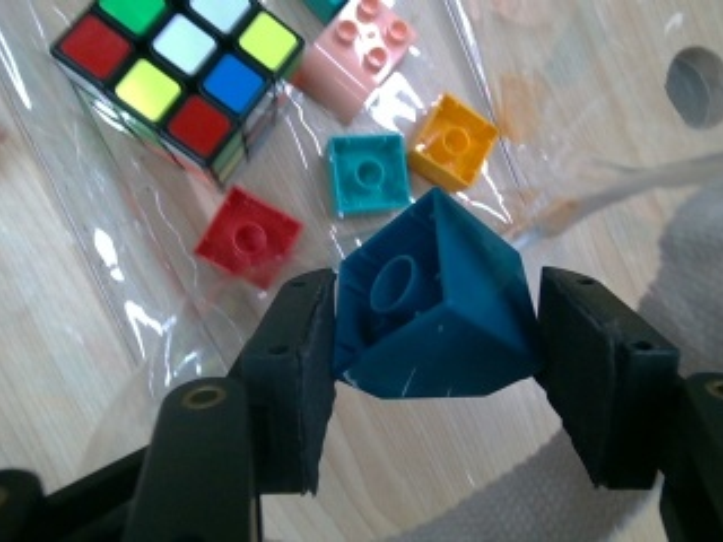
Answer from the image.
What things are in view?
A puzzle cube, several coloured toy bricks, clear plastic, a grey fabric-like item and a black gripper are in view on a wood-grain surface.

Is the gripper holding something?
Yes, it is holding a blue toy brick.

farther from camera: the dark blue brick seen at (450, 339) or the colour cube seen at (184, 77)?
The colour cube.

Point (355, 414) closer than 400 mm to the lens?
yes

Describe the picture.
A black gripper holds a blue toy brick above a wood-grain surface where other toy bricks and a puzzle cube lie on or under clear plastic.

